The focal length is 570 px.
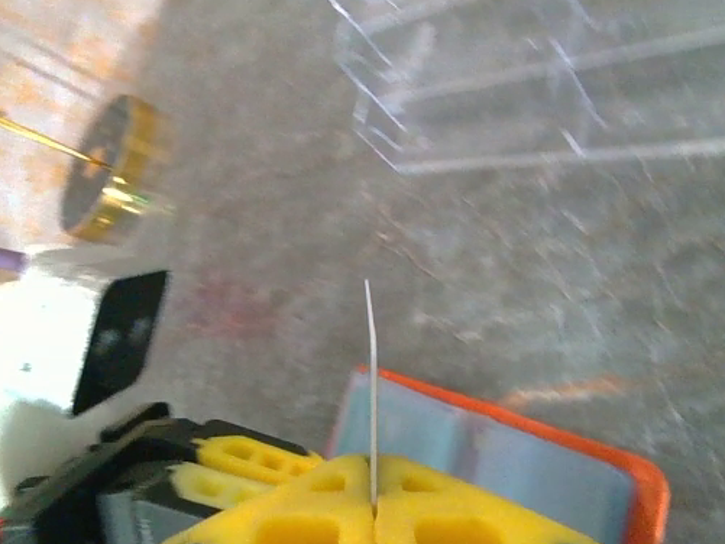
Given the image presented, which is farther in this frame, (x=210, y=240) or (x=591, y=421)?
(x=210, y=240)

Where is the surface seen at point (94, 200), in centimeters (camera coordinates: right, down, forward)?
(-25.1, -6.7, 53.6)

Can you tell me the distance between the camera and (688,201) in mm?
179

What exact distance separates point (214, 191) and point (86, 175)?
9.49 inches

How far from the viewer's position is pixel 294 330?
0.30 m

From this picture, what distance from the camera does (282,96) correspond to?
1.275 ft

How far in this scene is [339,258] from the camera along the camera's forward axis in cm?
29.4

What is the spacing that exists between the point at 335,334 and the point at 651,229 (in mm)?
151

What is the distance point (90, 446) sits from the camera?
0.19 metres

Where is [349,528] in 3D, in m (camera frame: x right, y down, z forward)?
(-0.002, 0.031, 0.069)

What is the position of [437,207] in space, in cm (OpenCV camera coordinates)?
(3.4, -2.9, 25.6)

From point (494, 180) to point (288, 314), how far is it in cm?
13.4

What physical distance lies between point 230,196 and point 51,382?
25.2 cm

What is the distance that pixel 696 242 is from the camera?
0.17 metres

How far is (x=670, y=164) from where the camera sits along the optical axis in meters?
0.19

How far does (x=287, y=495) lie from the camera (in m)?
0.08

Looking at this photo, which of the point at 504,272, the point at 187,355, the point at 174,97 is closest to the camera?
the point at 504,272

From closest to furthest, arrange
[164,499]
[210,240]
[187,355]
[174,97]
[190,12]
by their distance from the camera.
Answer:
[164,499], [187,355], [210,240], [174,97], [190,12]

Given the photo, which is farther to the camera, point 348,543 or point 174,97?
point 174,97

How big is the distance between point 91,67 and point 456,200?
23.97 inches

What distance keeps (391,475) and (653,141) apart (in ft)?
0.54

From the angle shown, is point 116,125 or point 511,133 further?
point 116,125

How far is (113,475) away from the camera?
0.17 metres
